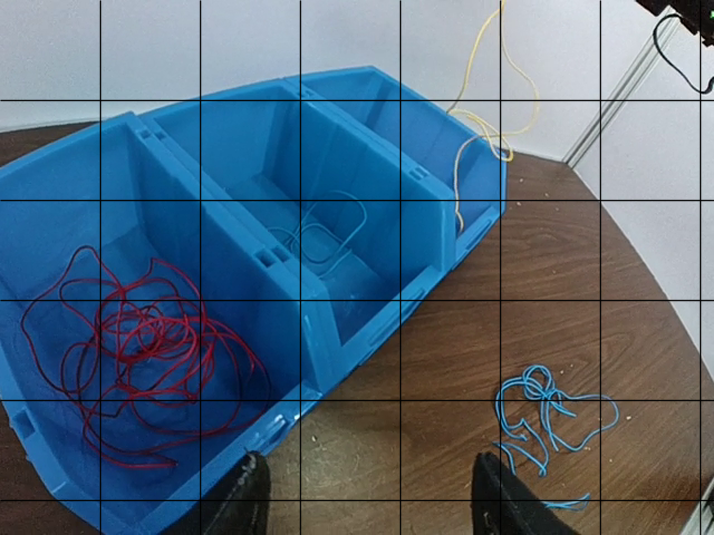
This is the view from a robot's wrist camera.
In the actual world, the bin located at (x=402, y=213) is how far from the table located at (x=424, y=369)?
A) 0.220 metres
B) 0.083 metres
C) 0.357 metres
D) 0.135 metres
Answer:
D
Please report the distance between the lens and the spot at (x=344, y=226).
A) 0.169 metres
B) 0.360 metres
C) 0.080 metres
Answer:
B
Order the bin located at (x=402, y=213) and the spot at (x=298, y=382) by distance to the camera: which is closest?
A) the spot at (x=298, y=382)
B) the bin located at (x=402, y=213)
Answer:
A
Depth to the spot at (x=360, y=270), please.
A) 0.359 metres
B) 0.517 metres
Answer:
A
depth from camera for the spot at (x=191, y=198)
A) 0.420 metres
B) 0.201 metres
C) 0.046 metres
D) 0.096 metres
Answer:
B
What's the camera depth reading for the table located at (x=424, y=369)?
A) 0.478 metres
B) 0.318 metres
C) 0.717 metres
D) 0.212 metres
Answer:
B
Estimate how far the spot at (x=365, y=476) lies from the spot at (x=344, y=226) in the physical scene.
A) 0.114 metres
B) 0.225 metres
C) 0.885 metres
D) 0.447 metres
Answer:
B
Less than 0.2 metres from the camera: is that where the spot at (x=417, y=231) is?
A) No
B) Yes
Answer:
A
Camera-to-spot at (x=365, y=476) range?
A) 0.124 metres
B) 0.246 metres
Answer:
B
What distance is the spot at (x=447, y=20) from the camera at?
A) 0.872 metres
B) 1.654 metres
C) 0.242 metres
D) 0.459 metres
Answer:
D
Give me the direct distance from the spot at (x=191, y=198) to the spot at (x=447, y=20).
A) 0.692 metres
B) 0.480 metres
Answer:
B
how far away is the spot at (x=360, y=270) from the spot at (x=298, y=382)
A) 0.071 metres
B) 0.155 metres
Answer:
B
